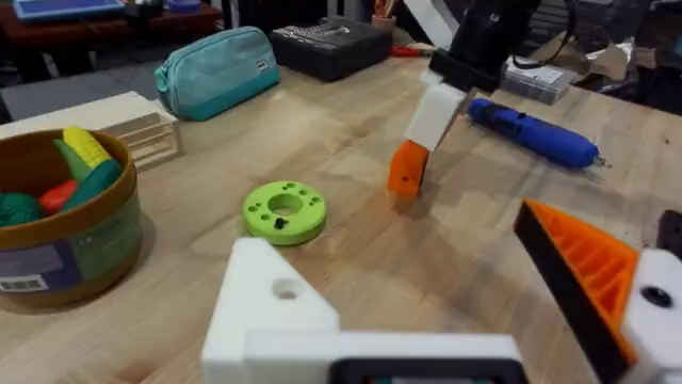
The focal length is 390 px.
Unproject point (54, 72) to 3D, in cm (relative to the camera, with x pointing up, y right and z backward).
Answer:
(75.8, -173.5, -237.5)

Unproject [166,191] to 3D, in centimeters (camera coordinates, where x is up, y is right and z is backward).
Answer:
(0.5, -19.9, -45.1)

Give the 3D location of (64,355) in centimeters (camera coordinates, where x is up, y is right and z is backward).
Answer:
(-11.9, -20.4, -29.0)

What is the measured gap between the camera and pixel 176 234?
1.304ft

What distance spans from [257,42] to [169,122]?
0.892ft

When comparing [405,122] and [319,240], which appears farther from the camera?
[405,122]

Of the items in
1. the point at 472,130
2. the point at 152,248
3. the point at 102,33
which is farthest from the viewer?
the point at 102,33

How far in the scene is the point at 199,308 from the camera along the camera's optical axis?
13.03 inches

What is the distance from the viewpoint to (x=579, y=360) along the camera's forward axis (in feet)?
1.054

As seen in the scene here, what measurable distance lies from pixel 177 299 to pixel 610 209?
0.511 meters

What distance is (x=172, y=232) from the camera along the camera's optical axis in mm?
400

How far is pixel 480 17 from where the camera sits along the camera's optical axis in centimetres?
33.8

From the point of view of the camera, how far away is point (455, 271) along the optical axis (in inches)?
15.26

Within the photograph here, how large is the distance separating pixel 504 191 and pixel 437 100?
0.193 metres

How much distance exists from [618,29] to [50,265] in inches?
70.12

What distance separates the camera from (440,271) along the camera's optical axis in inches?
15.19

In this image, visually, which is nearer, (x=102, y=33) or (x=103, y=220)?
(x=103, y=220)

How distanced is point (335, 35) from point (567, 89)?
1.627 ft

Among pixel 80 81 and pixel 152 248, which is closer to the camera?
pixel 152 248

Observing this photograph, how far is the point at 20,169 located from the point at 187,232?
0.501ft

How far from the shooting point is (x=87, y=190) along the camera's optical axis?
0.974 ft

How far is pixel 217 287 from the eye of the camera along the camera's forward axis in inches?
13.76

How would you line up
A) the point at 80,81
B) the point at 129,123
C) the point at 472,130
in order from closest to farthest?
the point at 129,123 → the point at 472,130 → the point at 80,81
